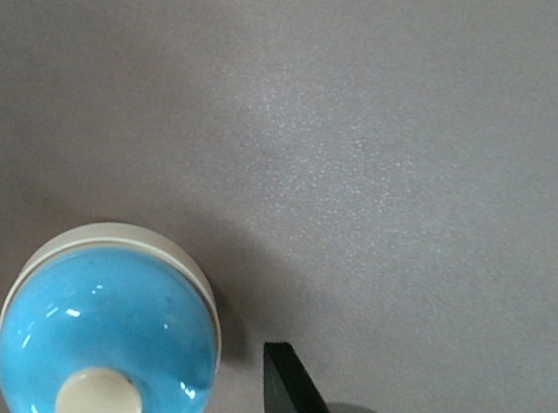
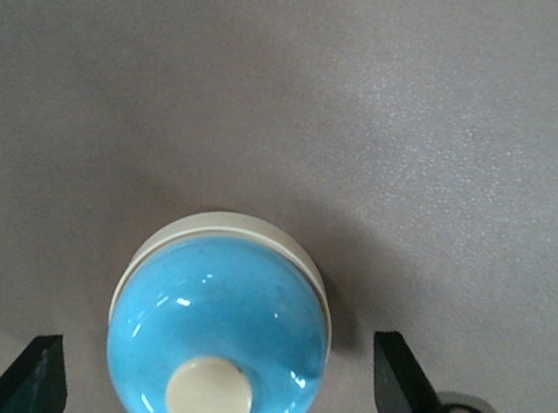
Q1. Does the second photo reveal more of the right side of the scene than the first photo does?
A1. no

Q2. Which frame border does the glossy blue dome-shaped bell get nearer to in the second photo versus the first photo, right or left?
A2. right

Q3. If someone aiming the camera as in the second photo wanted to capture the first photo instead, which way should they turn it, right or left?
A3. right

